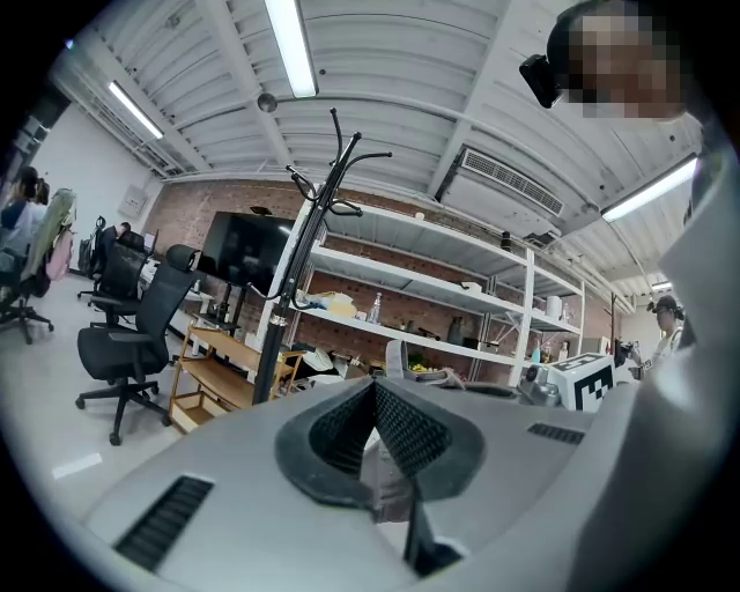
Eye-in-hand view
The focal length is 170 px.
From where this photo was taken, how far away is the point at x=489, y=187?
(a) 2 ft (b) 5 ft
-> (b) 5 ft
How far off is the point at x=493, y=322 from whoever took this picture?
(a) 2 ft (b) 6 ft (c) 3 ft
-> (b) 6 ft
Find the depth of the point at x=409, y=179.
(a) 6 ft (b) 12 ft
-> (a) 6 ft
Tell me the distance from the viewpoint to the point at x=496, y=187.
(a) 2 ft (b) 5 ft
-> (b) 5 ft
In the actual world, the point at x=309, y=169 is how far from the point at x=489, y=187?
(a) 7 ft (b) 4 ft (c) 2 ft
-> (a) 7 ft
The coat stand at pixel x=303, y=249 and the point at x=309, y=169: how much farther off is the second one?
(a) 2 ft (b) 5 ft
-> (b) 5 ft
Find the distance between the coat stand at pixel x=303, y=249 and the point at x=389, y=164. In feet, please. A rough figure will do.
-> 7 ft
